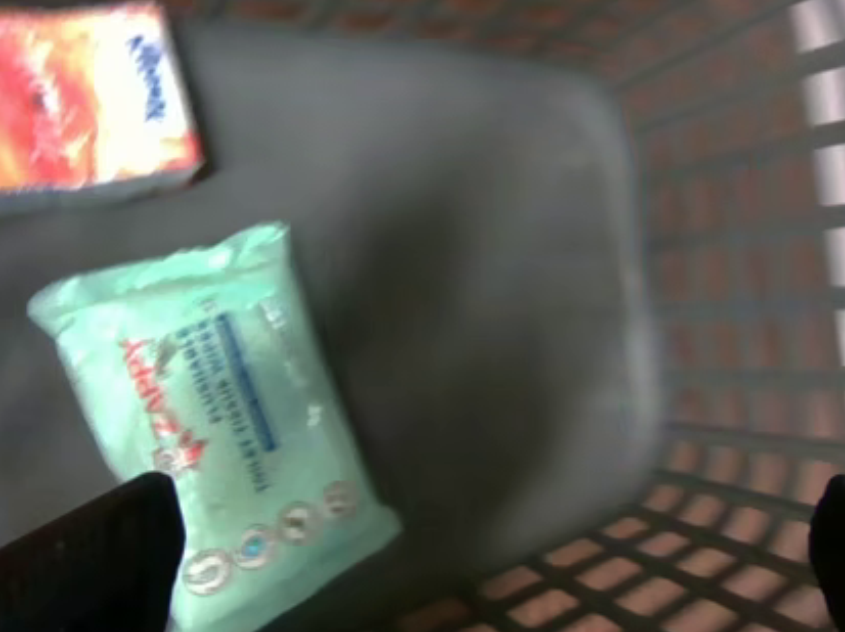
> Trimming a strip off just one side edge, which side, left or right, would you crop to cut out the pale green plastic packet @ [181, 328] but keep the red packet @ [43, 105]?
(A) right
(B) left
A
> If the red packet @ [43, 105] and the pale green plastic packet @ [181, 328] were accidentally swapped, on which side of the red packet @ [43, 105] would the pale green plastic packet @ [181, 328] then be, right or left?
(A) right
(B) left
B
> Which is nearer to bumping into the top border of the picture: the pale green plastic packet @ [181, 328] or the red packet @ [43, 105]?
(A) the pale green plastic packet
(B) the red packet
B
